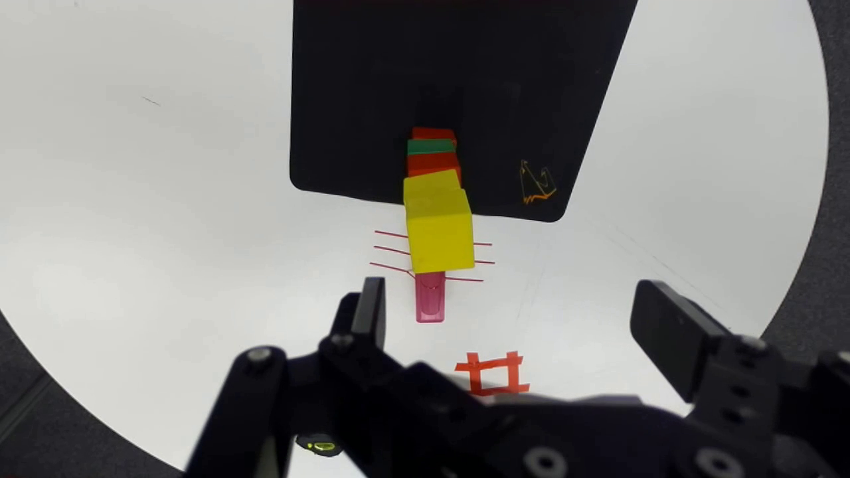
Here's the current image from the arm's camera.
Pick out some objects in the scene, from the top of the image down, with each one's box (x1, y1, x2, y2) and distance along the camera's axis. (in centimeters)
1. black mat: [290, 0, 636, 222]; 56.2 cm
2. red block: [412, 127, 457, 147]; 55.8 cm
3. green block: [407, 139, 455, 155]; 50.5 cm
4. red block: [407, 152, 461, 182]; 45.5 cm
5. yellow block: [403, 169, 460, 204]; 40.9 cm
6. red block: [414, 272, 446, 323]; 67.9 cm

